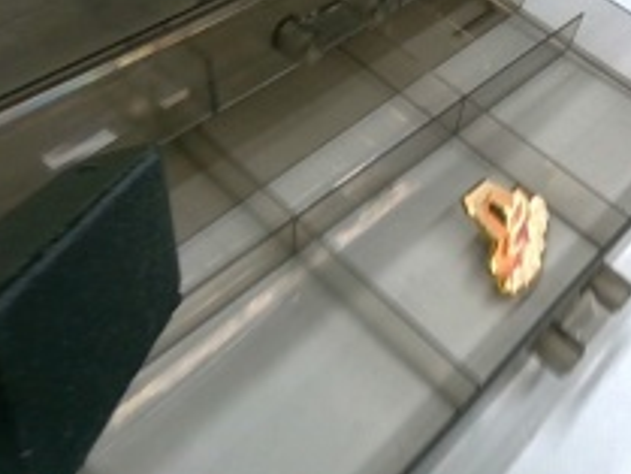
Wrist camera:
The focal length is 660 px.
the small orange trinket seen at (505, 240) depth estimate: 18.4 cm
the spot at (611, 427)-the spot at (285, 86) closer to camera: The spot at (611, 427)
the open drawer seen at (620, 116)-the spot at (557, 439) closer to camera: The spot at (557, 439)
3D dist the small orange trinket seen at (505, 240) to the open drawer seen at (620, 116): 8.8 cm
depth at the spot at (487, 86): 21.5 cm
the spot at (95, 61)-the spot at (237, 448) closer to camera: The spot at (95, 61)
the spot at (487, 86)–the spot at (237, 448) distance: 13.7 cm
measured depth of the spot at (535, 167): 21.4 cm
